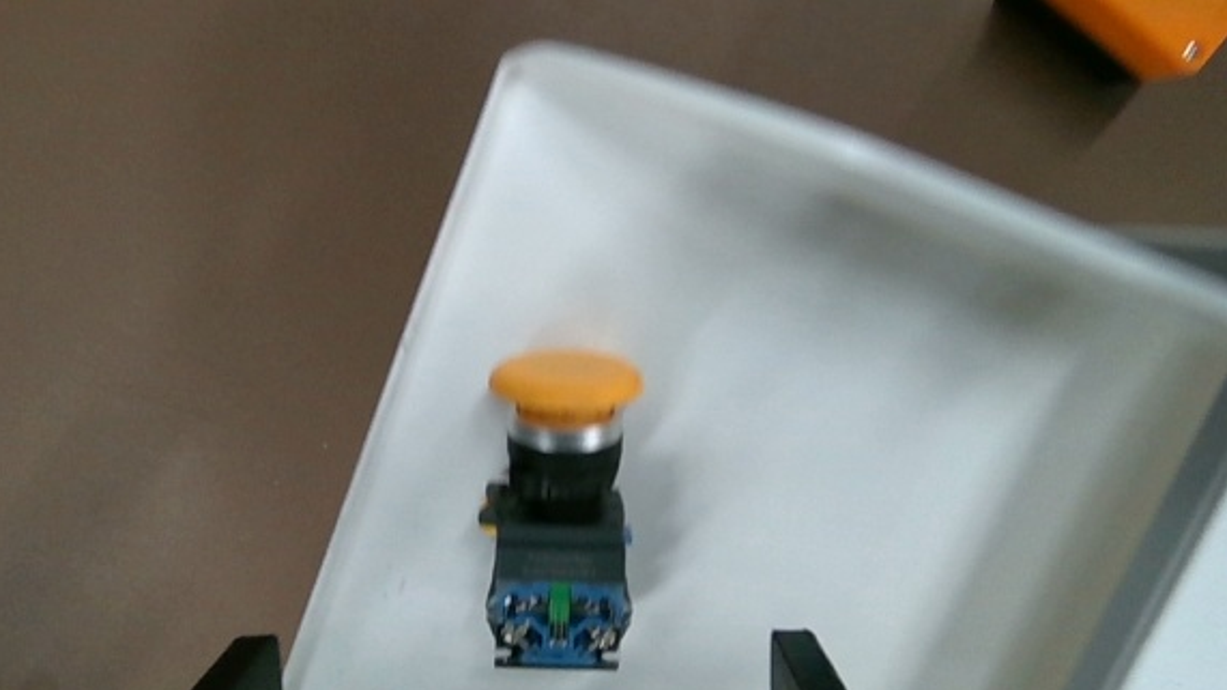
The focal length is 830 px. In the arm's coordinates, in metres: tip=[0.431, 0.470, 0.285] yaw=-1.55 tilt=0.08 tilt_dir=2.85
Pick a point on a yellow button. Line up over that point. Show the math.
Yellow button: at (559, 514)
Going straight down, the gripper lands at: (551, 470)
Gap right in the picture ≈ 0.003 m
Gap up in the picture ≈ -0.015 m
Picture right, in the arm's axes = (cos(yaw), sin(yaw)) = (cos(-1.55), sin(-1.55)) = (0.021, -1.000)
Picture up, in the arm's axes = (-sin(yaw), cos(yaw)) = (1.000, 0.021)
Move = gap right × picture right + gap up × picture up = 0.003 × (0.021, -1.000) + (-0.015) × (1.000, 0.021) = (-0.015, -0.003) m
New position = tip + move = (0.431, 0.470) + (-0.015, -0.003) = (0.416, 0.467) m
Length of the move = √((-0.015)² + (-0.003)²) = 0.015 m
Lined up before moving (within 0.02 m)? 0.015 < 0.02, so yes
